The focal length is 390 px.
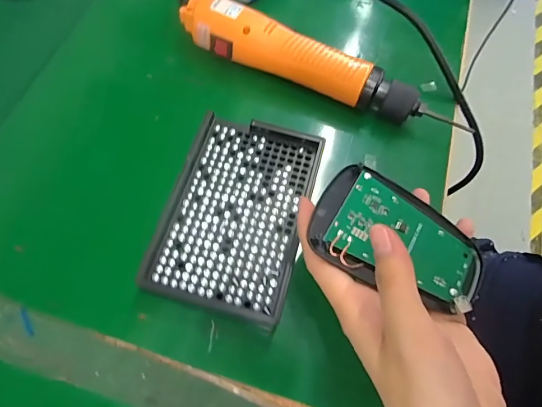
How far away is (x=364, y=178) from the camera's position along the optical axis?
23.3 cm

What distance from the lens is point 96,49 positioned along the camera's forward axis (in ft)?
1.28

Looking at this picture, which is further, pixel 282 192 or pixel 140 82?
pixel 140 82

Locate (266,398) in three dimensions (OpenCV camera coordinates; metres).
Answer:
(-0.003, 0.116, 0.231)

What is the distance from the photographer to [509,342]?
13.44 inches

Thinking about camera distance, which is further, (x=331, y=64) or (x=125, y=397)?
(x=331, y=64)

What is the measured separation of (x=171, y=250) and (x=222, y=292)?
0.143 feet

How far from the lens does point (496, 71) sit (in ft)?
5.46

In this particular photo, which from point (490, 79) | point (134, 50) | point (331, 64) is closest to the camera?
point (331, 64)

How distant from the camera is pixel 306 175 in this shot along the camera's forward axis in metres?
0.28

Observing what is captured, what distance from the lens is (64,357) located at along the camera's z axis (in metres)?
0.23

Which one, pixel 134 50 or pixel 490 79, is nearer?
pixel 134 50

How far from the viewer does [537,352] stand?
328 millimetres

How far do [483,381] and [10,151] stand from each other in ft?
1.40

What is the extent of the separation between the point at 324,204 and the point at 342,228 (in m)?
0.02

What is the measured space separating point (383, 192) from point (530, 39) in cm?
183.8

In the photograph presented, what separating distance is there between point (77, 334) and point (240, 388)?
4.20 inches

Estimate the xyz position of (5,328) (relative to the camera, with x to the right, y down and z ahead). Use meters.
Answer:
(-0.166, 0.078, 0.242)

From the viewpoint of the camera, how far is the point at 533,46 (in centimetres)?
156.6

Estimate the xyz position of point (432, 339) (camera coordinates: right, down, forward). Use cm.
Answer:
(6.7, 5.6, 16.3)

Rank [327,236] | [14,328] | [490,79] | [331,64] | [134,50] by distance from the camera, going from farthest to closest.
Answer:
[490,79] > [134,50] > [331,64] > [14,328] > [327,236]

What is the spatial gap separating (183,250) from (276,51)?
0.17 metres

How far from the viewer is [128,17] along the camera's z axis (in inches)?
15.50
